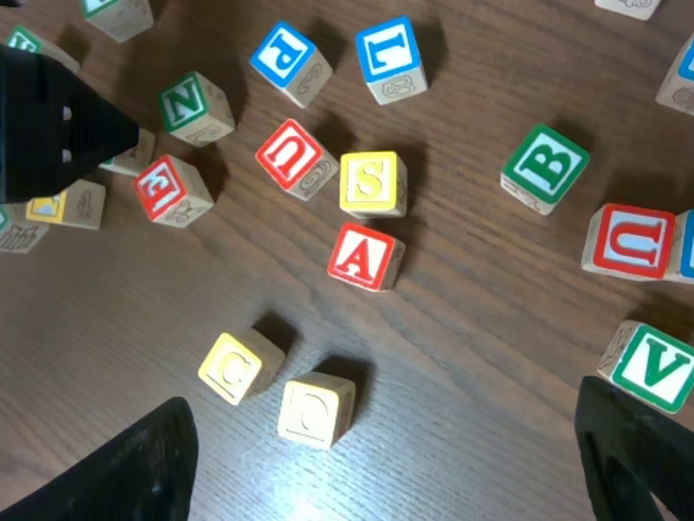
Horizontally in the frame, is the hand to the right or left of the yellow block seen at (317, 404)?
Right.
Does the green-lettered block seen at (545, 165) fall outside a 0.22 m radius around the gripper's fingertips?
No.
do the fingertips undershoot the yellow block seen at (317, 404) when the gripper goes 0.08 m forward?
Yes.
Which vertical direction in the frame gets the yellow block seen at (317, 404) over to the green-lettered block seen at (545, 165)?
Up.
